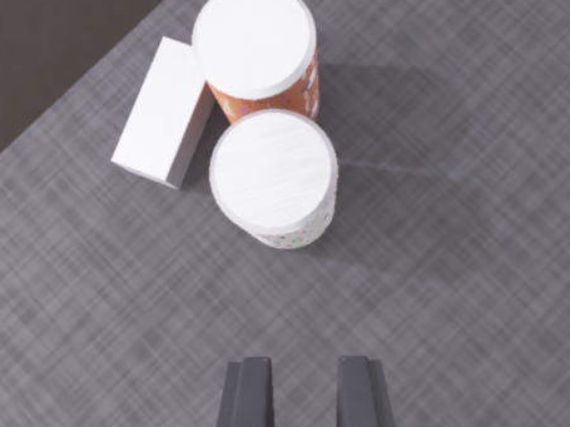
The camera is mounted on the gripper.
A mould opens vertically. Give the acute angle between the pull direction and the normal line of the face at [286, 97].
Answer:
around 90°
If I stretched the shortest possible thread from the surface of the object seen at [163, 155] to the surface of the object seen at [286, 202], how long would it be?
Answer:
around 1.9 inches
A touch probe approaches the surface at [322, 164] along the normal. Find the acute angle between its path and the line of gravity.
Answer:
around 0°
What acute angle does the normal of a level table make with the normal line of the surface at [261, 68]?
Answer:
around 0°
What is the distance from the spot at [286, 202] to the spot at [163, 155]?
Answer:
around 5.2 inches
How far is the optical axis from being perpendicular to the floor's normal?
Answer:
around 80°
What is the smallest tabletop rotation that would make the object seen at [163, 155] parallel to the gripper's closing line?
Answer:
around 68°
